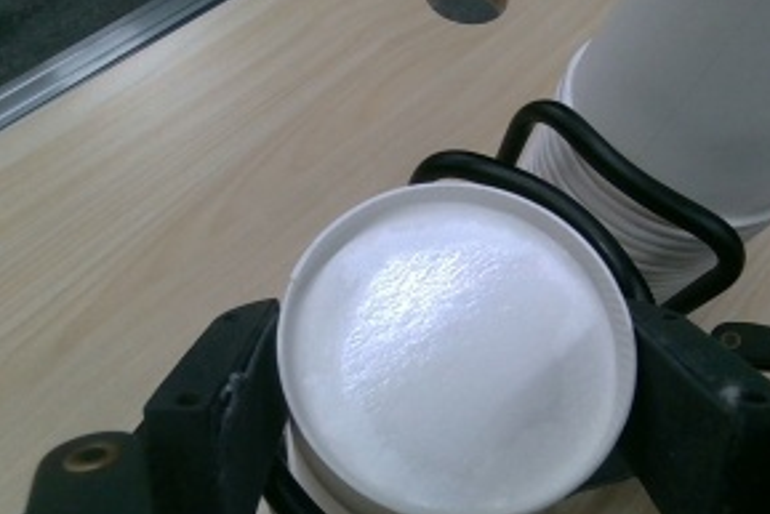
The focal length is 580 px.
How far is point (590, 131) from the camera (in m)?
0.137
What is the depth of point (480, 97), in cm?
31.1
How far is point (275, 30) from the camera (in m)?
0.317
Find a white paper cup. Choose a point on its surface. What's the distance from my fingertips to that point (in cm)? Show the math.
Where the fingertips would meet: pixel (438, 342), depth ≈ 11.4 cm
White paper cup: pixel (456, 350), depth ≈ 8.3 cm
Forward = object depth - fingertip depth = 8.3 - 11.4 = -3.1 cm
Right of the fingertips ≈ 0.0 cm
Down from the fingertips ≈ -0.1 cm
Straight-line distance = sqrt(forward^2 + right^2 + down^2) = sqrt((-3.1)^2 + 0.0^2 + (-0.1)^2) = 3.1 cm
